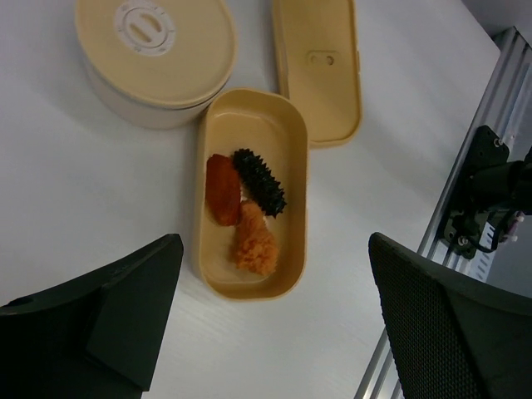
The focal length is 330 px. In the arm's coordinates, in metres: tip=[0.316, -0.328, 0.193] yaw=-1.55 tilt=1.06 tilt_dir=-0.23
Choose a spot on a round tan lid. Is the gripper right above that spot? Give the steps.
Round tan lid: at (165, 51)
Where the gripper would land: (202, 242)
Error right in the picture ≈ -0.046 m
Error up in the picture ≈ 0.138 m
Picture right, in the arm's axes = (cos(yaw), sin(yaw)) = (cos(-1.55), sin(-1.55)) = (0.021, -1.000)
Picture up, in the arm's axes = (-sin(yaw), cos(yaw)) = (1.000, 0.021)
Move = error right × picture right + error up × picture up = -0.046 × (0.021, -1.000) + 0.138 × (1.000, 0.021) = (0.137, 0.049) m
New position = tip + move = (0.316, -0.328) + (0.137, 0.049) = (0.453, -0.279) m
Distance to move = √(0.137² + 0.049²) = 0.145 m
Lined up (within 0.02 m)? 0.145 ≥ 0.02, so no
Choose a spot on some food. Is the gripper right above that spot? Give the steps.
Food: at (222, 184)
Where the gripper would land: (202, 242)
Error right in the picture ≈ 0.013 m
Error up in the picture ≈ 0.052 m
Picture right, in the arm's axes = (cos(yaw), sin(yaw)) = (cos(-1.55), sin(-1.55)) = (0.021, -1.000)
Picture up, in the arm's axes = (-sin(yaw), cos(yaw)) = (1.000, 0.021)
Move = error right × picture right + error up × picture up = 0.013 × (0.021, -1.000) + 0.052 × (1.000, 0.021) = (0.052, -0.012) m
New position = tip + move = (0.316, -0.328) + (0.052, -0.012) = (0.368, -0.340) m
Distance to move = √(0.052² + (-0.012)²) = 0.053 m
Lined up (within 0.02 m)? 0.053 ≥ 0.02, so no
